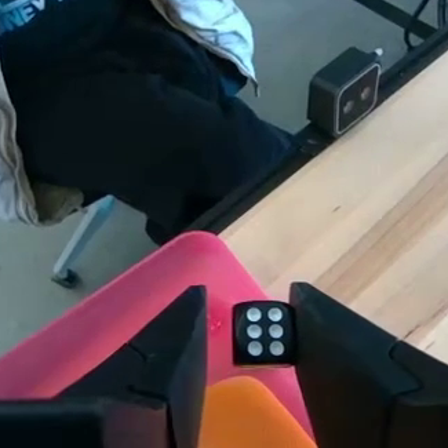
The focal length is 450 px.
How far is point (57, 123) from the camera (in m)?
0.67
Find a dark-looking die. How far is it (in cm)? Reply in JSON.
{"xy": [265, 332], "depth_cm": 9.9}
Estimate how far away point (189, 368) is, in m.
0.08
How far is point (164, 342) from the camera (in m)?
0.07
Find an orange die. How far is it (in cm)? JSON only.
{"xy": [244, 429], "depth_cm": 11.9}
